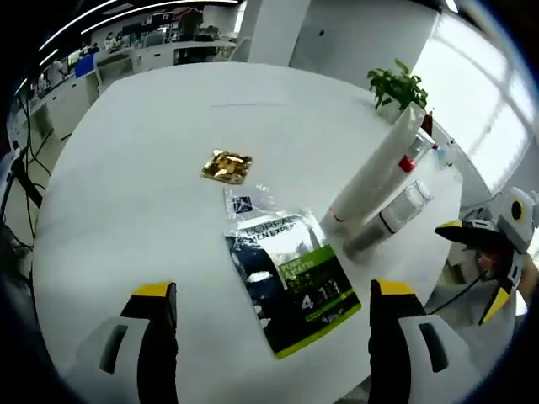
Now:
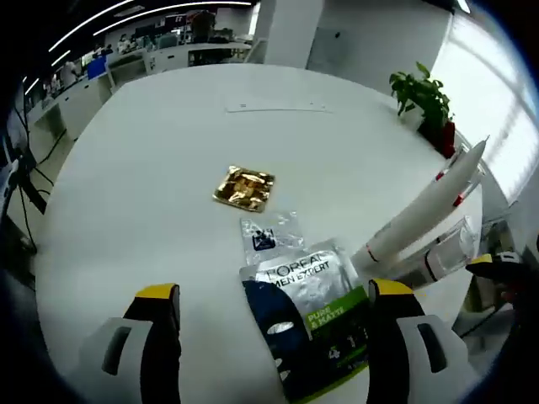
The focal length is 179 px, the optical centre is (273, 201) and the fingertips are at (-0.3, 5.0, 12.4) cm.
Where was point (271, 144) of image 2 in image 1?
[250, 132]
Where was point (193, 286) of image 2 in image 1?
[183, 250]
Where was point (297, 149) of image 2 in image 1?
[273, 136]
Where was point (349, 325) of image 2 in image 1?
[320, 277]
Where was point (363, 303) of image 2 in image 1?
[332, 260]
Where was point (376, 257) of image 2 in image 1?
[338, 217]
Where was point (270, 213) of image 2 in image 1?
[248, 185]
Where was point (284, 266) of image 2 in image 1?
[259, 225]
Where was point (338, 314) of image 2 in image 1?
[308, 266]
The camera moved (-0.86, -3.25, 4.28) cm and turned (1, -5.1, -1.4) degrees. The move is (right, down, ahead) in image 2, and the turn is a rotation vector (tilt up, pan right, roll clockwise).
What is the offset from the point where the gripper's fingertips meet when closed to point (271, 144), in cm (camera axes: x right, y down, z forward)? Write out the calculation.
In image 1: (250, 132)
Lens distortion: small
With the camera's turn undone = (250, 132) rotated by (-1, 5.1, 1.4) degrees = (268, 136)
Shift in y = 136 - 144 = -8 px, too small to triangulate
Depth: about 28.7 cm
Right of the camera: about -0.2 cm
Down from the camera: about -9.6 cm
Offset = (right, down, depth) - fingertips = (-0.2, -9.6, 28.7) - (-0.3, 5.0, 12.4) = (0.1, -14.6, 16.3) cm
Is that point where the fingertips would close? no
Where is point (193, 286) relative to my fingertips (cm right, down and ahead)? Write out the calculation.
In image 1: (183, 250)
Lens distortion: too large to triangulate
Depth: about 14.3 cm
Right of the camera: about -7.6 cm
Down from the camera: about 8.0 cm
Offset = (right, down, depth) - fingertips = (-7.6, 8.0, 14.3) - (-0.3, 5.0, 12.4) = (-7.3, 3.0, 1.9) cm
Is that point where the fingertips would close? no
